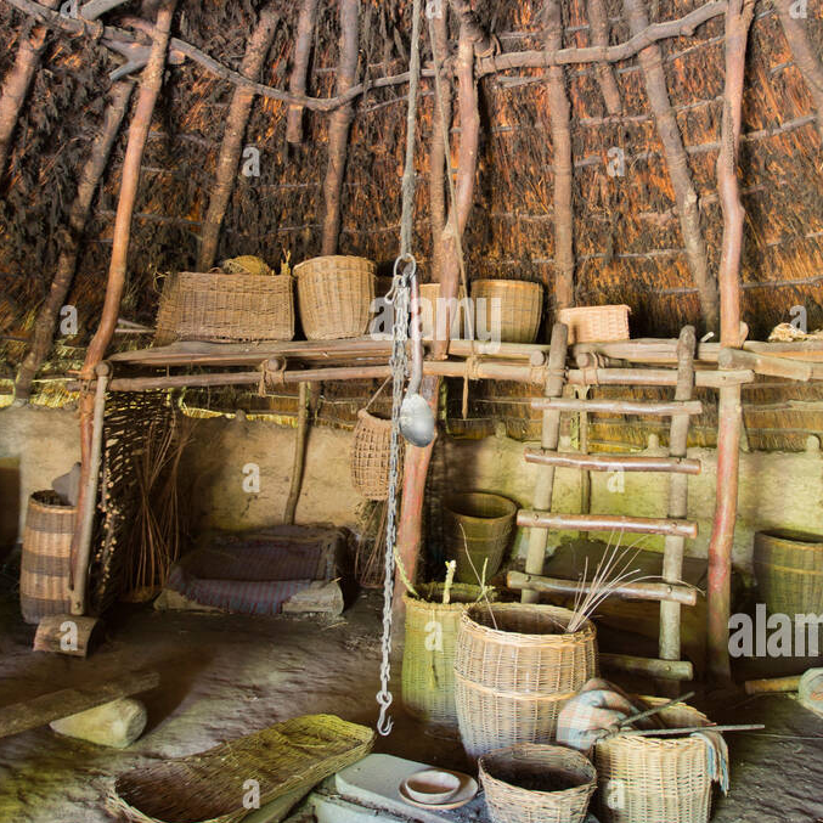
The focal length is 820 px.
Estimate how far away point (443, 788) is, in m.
3.22
